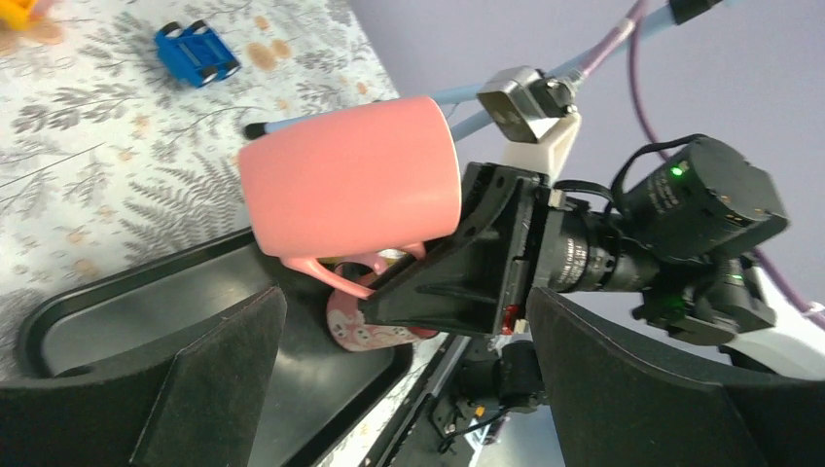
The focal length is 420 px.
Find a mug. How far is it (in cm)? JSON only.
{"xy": [350, 180], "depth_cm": 19.6}
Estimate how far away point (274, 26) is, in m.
0.568
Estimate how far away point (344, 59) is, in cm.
66.1
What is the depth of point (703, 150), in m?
0.230
